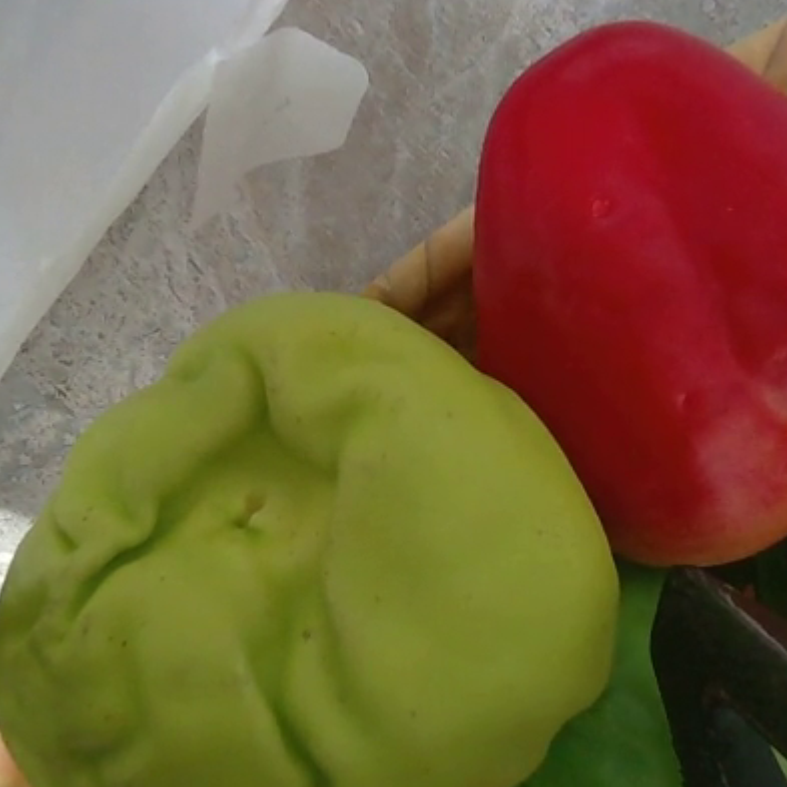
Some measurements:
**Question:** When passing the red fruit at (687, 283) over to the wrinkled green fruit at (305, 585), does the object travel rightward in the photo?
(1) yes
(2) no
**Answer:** (2) no

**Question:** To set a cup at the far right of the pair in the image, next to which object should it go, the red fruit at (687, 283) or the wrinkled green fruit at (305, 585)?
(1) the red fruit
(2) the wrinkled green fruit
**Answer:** (1) the red fruit

